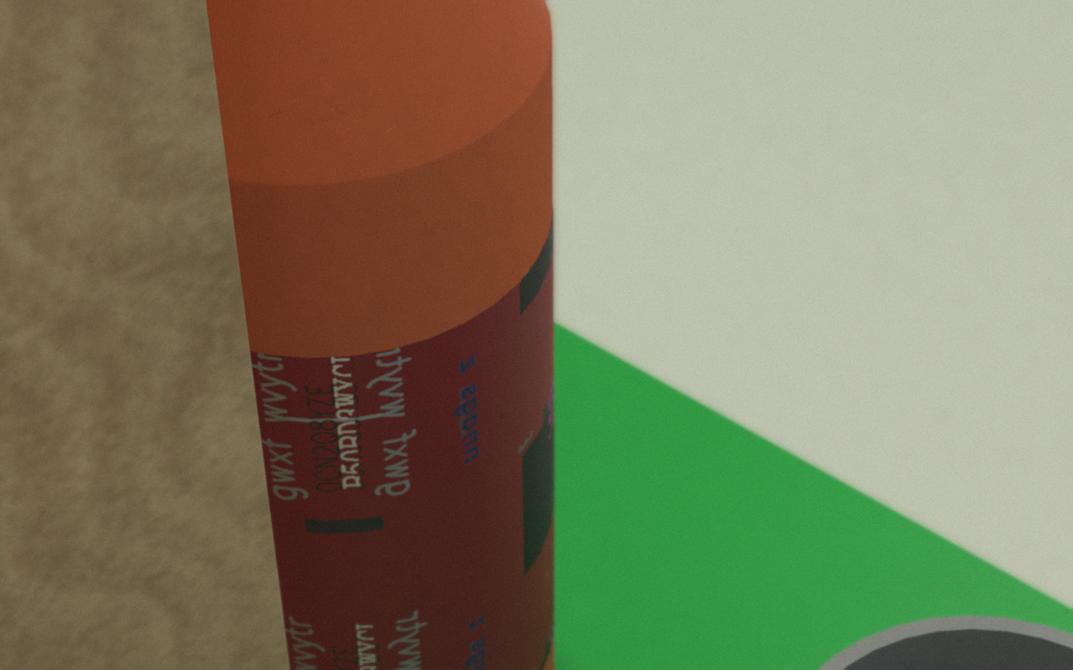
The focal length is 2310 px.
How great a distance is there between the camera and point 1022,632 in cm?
39.8

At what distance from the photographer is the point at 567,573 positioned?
53.3 cm

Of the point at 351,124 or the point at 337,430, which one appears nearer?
the point at 351,124

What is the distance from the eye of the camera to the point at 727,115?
74.58 inches

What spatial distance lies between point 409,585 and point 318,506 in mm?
27

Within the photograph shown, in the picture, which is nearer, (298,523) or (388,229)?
(388,229)

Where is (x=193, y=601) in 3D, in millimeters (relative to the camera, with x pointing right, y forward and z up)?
(-48, 324, -38)

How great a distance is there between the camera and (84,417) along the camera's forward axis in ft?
0.955

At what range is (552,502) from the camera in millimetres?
441

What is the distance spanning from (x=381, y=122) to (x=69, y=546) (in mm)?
81

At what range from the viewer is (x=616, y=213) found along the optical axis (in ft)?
5.920

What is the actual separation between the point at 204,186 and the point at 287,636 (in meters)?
0.156

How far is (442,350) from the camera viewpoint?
375 millimetres

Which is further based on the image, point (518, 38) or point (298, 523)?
point (298, 523)

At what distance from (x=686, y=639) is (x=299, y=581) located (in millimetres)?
137

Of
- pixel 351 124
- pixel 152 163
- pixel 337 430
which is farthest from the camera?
pixel 337 430

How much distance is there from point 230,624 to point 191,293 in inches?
2.49

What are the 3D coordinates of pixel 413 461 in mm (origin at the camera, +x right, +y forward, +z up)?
(-21, 388, -21)

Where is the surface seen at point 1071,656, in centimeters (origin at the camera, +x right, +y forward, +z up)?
(9.2, 39.6, -5.5)

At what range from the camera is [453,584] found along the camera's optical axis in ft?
1.359

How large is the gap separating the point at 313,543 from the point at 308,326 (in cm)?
5.1

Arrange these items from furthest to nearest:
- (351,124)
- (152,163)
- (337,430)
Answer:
(337,430) → (351,124) → (152,163)

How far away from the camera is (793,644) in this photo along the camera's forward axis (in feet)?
1.695
